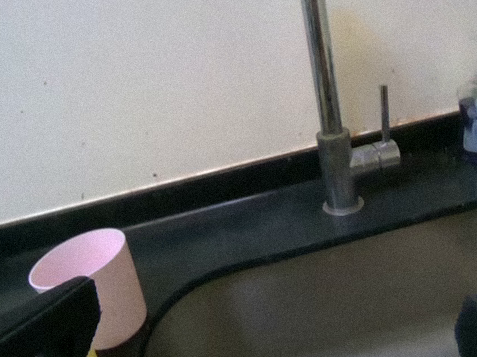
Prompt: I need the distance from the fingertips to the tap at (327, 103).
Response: ~33.1cm

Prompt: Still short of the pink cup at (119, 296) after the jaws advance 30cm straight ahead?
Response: nope

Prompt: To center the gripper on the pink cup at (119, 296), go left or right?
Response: left

